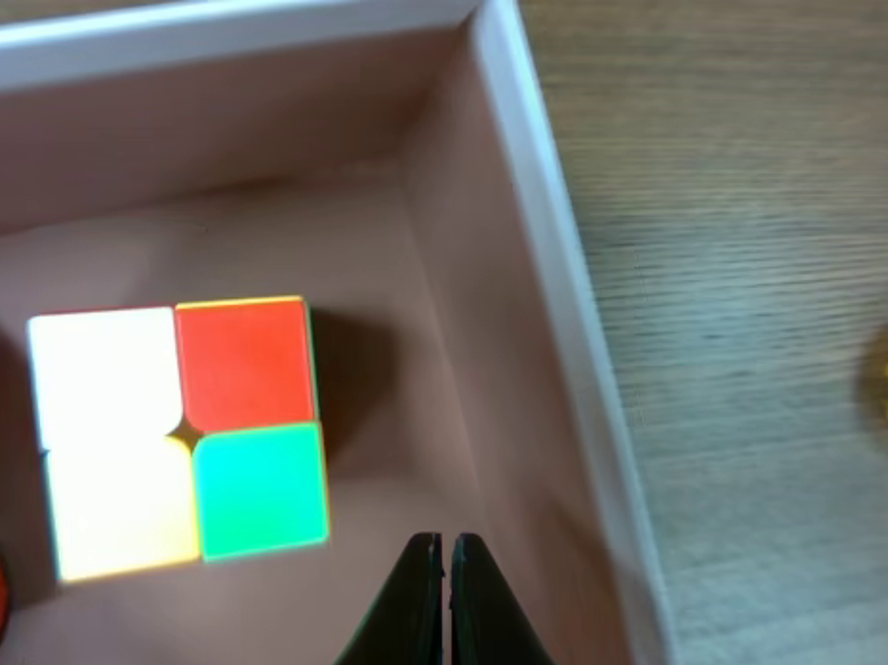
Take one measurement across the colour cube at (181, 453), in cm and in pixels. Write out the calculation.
Real size ~ 4.4 cm
Endpoints: (167, 308), (192, 560)
Size in pixels = sqrt((192 - 167)**2 + (560 - 308)**2) = 253 px
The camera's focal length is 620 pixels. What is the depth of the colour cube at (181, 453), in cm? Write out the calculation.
Distance from the camera = focal length * real size / size in pixels = 620 * 4.4 / 253 = 10.8 cm
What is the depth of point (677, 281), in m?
0.202
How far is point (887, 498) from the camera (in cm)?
22.6
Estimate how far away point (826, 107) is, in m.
0.215
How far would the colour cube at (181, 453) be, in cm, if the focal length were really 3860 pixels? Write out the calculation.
Distance from the camera = focal length * real size / size in pixels = 3860 * 4.4 / 253 = 67.1 cm
